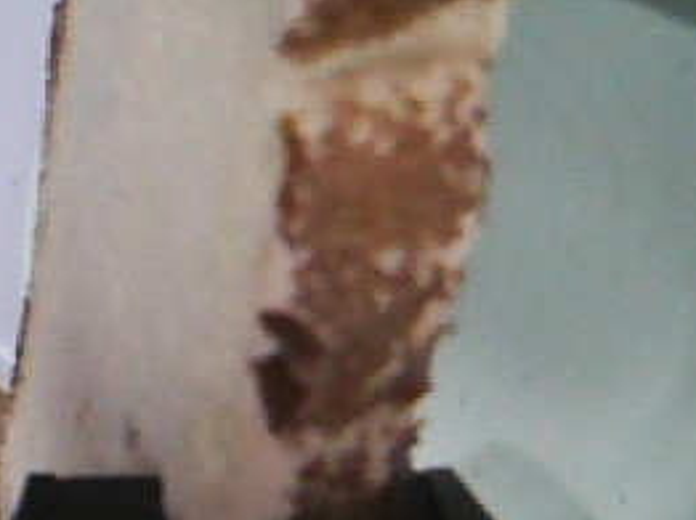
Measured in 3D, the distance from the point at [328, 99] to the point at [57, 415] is 77 millimetres.
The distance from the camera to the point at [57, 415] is 144 millimetres.
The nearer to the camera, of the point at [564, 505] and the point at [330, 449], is the point at [330, 449].
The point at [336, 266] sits 81 millimetres from the camera.
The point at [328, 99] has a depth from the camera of 79 millimetres.
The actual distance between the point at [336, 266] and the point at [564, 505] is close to 192 millimetres.
